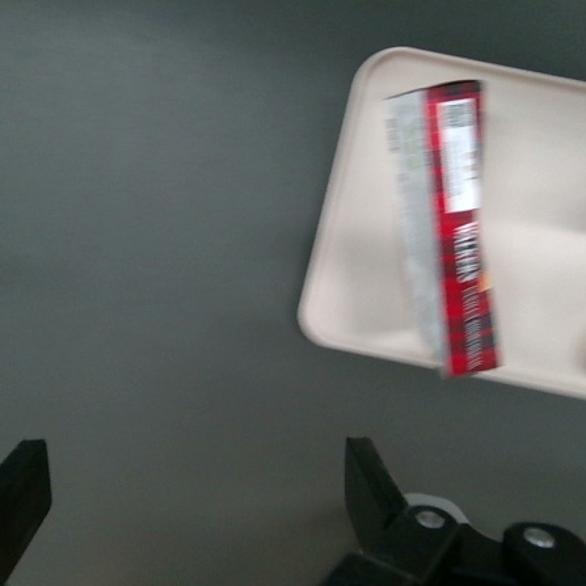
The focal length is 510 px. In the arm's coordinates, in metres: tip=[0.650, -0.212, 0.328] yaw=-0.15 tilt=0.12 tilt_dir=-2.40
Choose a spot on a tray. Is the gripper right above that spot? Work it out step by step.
Tray: pixel (563, 215)
Where the gripper would land: (240, 246)
Gap right in the picture ≈ 0.283 m
Gap up in the picture ≈ 0.029 m
Picture right, in the arm's axes = (cos(yaw), sin(yaw)) = (cos(-0.15), sin(-0.15)) = (0.989, -0.149)
Picture up, in the arm's axes = (-sin(yaw), cos(yaw)) = (0.149, 0.989)
Move = gap right × picture right + gap up × picture up = 0.283 × (0.989, -0.149) + 0.029 × (0.149, 0.989) = (0.284, -0.013) m
New position = tip + move = (0.650, -0.212) + (0.284, -0.013) = (0.934, -0.225) m
Distance to move = √(0.284² + (-0.013)²) = 0.284 m
Lined up (within 0.02 m)? 0.284 ≥ 0.02, so no
